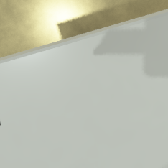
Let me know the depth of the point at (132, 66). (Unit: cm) About 19.0 centimeters
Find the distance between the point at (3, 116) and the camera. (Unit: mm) About 215 millimeters
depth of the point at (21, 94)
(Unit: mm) About 207 millimeters
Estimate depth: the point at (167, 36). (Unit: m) About 0.179 meters
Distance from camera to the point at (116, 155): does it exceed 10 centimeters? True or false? True
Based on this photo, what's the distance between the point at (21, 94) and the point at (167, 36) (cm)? About 12.2 centimeters
